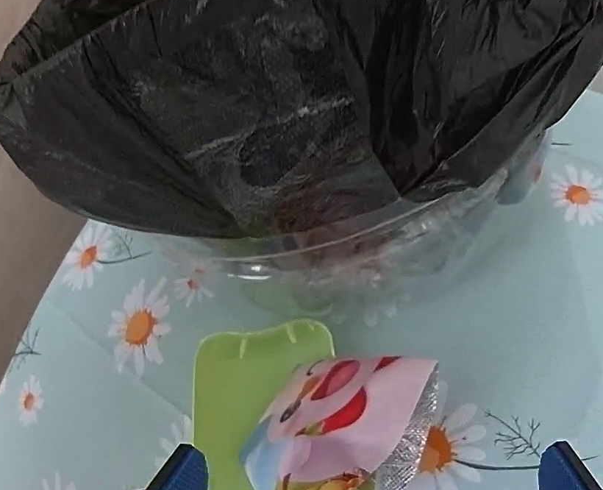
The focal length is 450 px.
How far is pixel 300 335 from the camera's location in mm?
214

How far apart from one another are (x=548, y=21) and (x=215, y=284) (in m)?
0.238

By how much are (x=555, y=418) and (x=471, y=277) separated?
8.4cm

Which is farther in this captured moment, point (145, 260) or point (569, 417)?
point (145, 260)

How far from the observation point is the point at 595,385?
170 millimetres

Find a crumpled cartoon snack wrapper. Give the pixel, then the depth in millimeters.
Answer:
(343, 438), 147 millimeters

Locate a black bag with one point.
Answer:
(325, 59)

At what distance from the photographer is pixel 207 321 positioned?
270mm

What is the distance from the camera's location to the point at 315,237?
0.476 ft

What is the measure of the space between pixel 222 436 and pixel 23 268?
47.7 cm

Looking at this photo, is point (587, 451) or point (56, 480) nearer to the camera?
point (587, 451)

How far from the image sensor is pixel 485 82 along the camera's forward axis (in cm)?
9.1

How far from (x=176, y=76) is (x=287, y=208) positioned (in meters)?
0.052

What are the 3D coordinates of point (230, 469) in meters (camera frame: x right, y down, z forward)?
(-0.035, 0.099, 0.184)

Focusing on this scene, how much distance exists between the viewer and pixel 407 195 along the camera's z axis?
122mm

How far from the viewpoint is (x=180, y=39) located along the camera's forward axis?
0.273ft

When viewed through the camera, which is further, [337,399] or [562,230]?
[562,230]

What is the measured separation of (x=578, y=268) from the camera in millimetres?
202

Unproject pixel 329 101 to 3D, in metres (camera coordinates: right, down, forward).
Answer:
(0.005, -0.031, 0.093)
